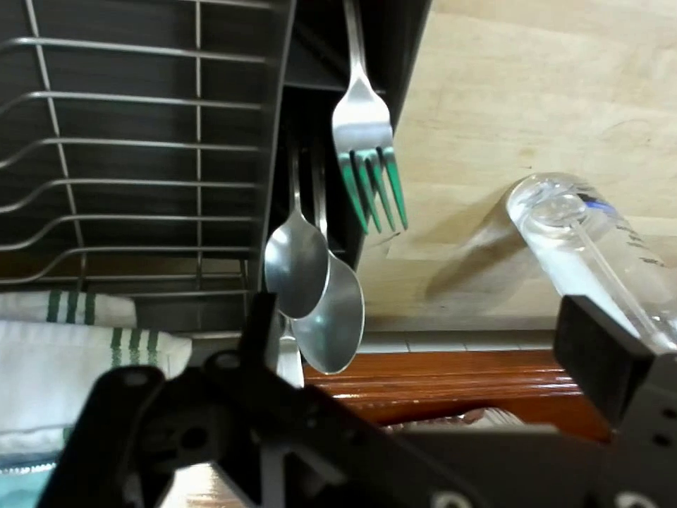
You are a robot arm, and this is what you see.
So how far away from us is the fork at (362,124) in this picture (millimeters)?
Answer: approx. 218 millimeters
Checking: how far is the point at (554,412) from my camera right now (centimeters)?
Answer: approx. 45.6 centimeters
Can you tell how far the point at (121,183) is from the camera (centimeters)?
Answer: approx. 33.6 centimeters
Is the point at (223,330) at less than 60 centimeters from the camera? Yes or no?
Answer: yes
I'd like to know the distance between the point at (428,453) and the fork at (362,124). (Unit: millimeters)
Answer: approx. 157 millimeters
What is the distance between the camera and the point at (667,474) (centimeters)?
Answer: approx. 7.7 centimeters
